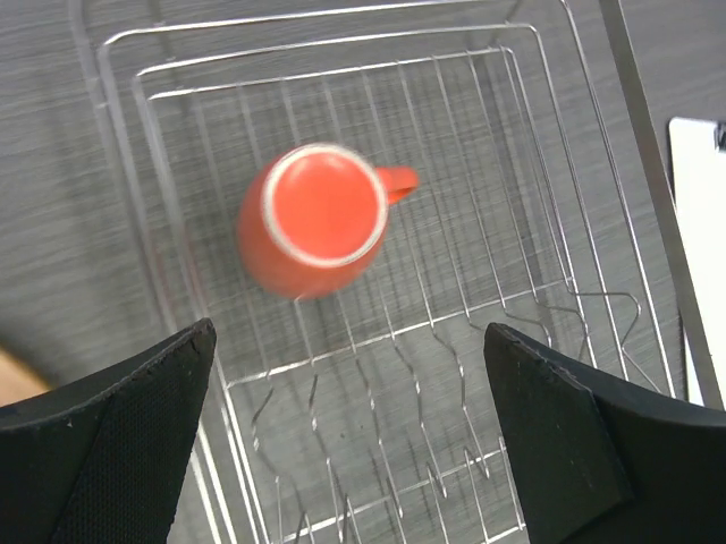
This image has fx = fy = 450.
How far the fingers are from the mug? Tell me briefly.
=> approx 69 mm
